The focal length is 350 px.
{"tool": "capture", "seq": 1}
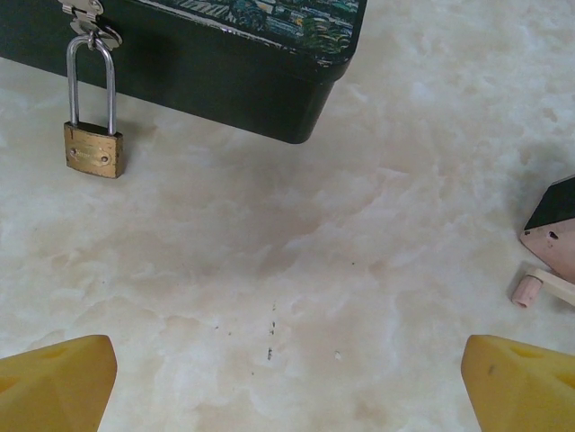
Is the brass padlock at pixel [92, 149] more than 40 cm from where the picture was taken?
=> nope
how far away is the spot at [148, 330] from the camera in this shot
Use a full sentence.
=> As far as I can tell, the spot at [148, 330] is 19.4 cm from the camera.
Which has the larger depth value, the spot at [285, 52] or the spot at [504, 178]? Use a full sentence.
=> Out of the spot at [285, 52] and the spot at [504, 178], the one further from the camera is the spot at [504, 178].
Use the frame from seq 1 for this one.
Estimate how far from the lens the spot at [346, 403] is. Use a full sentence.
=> The distance from the camera to the spot at [346, 403] is 20.0 cm.
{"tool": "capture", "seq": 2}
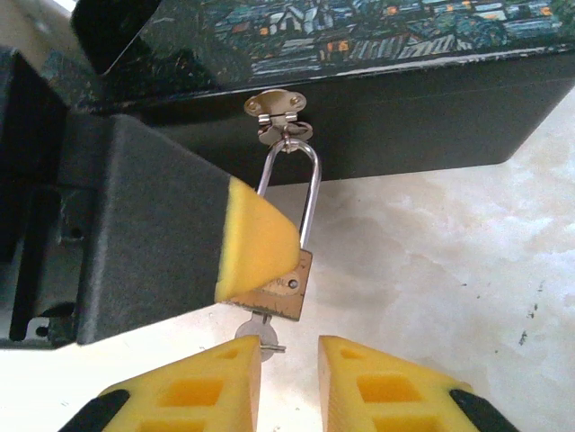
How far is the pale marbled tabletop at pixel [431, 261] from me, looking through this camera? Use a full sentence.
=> The photo places the pale marbled tabletop at pixel [431, 261] at a depth of 18.0 cm.
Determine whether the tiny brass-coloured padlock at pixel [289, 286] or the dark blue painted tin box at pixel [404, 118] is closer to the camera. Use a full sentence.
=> In the depth comparison of the tiny brass-coloured padlock at pixel [289, 286] and the dark blue painted tin box at pixel [404, 118], the closer one is the tiny brass-coloured padlock.
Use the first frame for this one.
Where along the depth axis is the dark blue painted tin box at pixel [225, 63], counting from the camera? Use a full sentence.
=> The range from the camera to the dark blue painted tin box at pixel [225, 63] is 17.0 cm.
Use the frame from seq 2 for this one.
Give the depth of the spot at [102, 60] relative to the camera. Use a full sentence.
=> The camera sees the spot at [102, 60] at a depth of 12.8 cm.
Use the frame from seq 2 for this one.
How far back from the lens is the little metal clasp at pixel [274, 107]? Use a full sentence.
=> The little metal clasp at pixel [274, 107] has a depth from the camera of 13.5 cm.
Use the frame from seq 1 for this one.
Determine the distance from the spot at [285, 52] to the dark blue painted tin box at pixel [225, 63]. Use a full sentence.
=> The direct distance between the spot at [285, 52] and the dark blue painted tin box at pixel [225, 63] works out to 3.3 cm.
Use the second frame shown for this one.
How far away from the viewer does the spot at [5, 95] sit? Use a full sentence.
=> Measured from the camera, the spot at [5, 95] is 6.9 cm away.
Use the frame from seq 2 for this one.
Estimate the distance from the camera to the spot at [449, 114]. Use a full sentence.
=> The spot at [449, 114] has a depth from the camera of 14.6 cm.
